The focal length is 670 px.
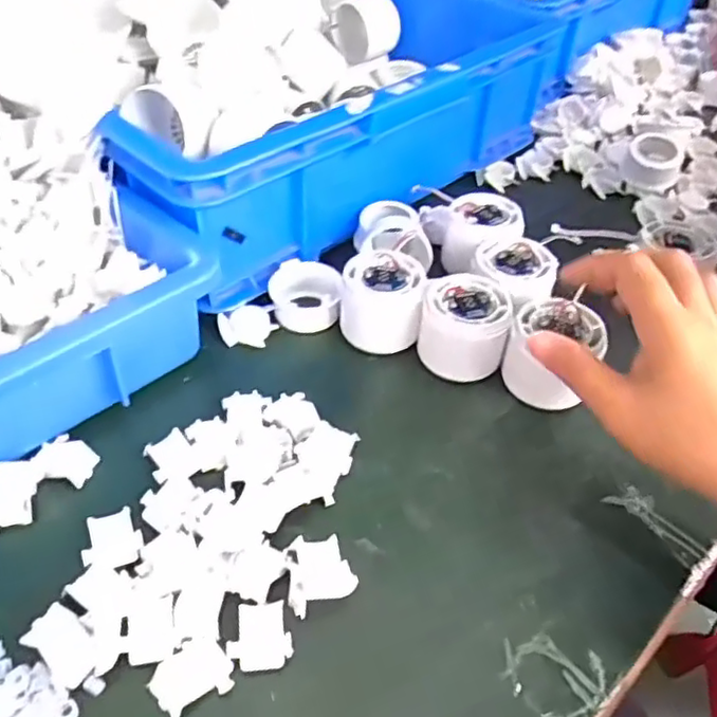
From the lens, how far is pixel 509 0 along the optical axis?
26.00 inches

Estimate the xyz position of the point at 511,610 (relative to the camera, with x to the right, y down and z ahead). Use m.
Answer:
(0.078, 0.128, 0.342)

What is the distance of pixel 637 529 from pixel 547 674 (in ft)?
0.347

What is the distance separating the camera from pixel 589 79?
0.744 metres

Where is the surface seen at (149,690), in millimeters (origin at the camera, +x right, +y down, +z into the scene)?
(-95, 151, 308)

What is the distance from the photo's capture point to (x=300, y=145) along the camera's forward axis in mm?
452

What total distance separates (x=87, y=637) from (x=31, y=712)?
0.118 ft

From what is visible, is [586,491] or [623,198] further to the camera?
[623,198]

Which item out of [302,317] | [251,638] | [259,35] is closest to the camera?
[251,638]

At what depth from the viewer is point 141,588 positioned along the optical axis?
1.105 ft

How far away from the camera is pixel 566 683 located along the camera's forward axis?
315 mm

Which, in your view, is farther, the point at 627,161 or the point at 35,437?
the point at 627,161

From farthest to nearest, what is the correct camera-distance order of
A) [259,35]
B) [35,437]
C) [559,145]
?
1. [559,145]
2. [259,35]
3. [35,437]

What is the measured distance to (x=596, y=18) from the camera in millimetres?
738

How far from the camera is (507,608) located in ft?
1.127

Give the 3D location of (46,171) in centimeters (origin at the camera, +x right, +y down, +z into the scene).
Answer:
(-21.4, -12.8, 46.1)

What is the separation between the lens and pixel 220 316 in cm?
47.7

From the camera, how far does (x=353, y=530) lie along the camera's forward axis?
37.3cm

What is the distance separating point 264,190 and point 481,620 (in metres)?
0.309

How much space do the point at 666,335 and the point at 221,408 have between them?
256 mm

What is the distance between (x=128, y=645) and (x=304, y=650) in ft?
0.270

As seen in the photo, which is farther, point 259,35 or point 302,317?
point 259,35

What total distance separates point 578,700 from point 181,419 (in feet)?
0.864
